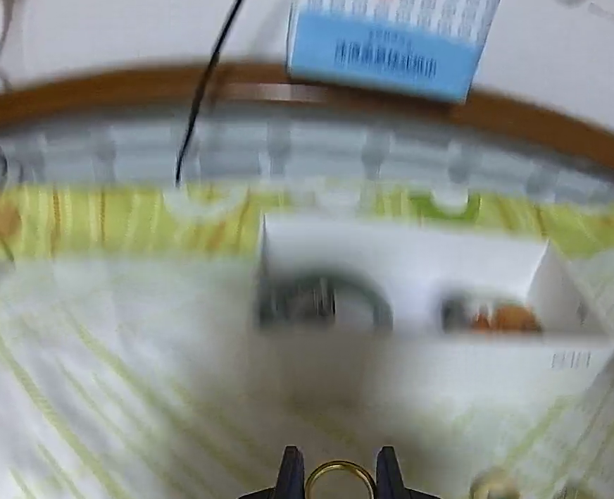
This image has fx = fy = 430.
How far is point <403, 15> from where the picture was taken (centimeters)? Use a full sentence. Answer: From the lens, point <403, 15> is about 28.7 centimetres away.
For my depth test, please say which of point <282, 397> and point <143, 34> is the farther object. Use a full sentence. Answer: When point <282, 397> and point <143, 34> are compared by camera distance, the farther is point <143, 34>.
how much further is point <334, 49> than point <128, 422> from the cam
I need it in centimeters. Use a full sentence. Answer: Compared with point <128, 422>, point <334, 49> is farther from the lens by 13.2 centimetres.
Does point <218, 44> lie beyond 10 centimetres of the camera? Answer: yes
